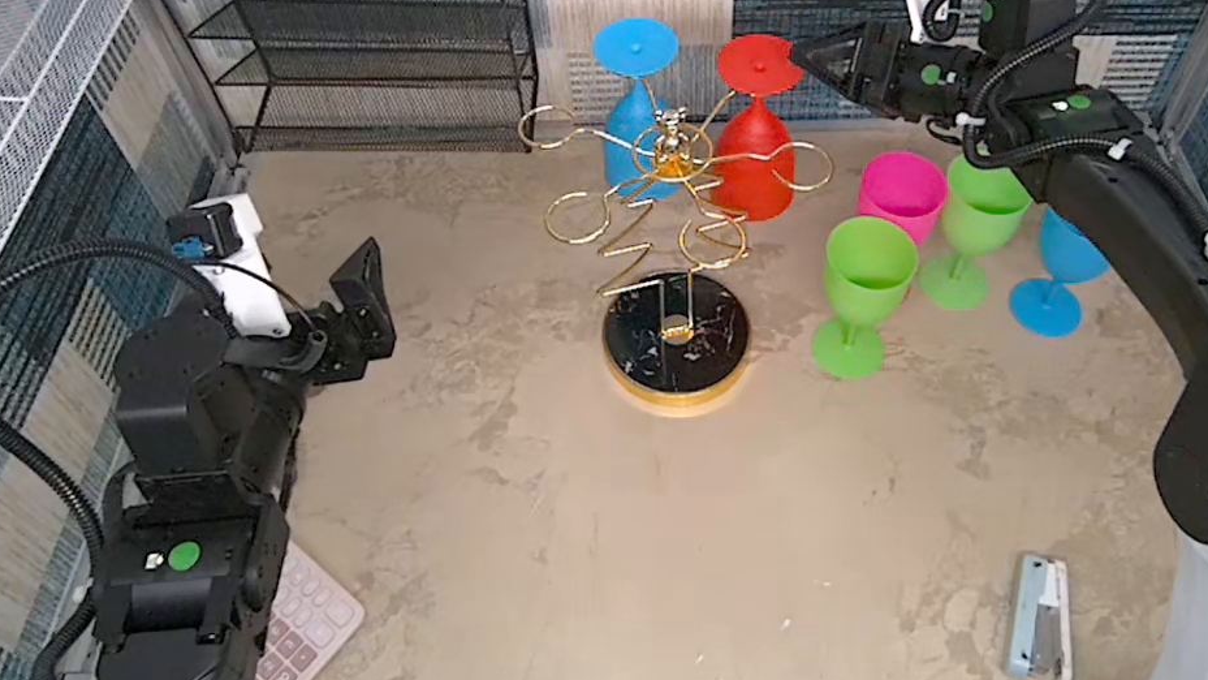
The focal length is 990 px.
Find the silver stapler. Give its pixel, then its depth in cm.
(1043, 592), 84.6 cm
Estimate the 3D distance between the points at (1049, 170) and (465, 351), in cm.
61.8
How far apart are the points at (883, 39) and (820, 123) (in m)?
0.508
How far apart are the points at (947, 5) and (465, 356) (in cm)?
58.4
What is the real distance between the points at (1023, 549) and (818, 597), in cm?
19.2
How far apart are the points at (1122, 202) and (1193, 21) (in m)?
0.676
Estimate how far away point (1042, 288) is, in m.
1.052
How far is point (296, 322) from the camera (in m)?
0.616
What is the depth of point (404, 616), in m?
0.863
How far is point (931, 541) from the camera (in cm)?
89.6
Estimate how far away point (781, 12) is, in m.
1.151
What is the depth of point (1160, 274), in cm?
58.5
